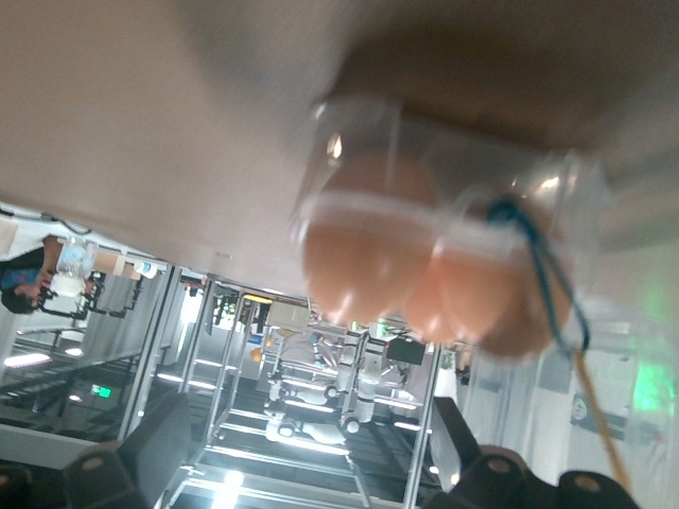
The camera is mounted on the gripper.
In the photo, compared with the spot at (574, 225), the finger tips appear lower.
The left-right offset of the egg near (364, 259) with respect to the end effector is 1.8 cm to the right.
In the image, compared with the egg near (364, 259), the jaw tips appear lower.
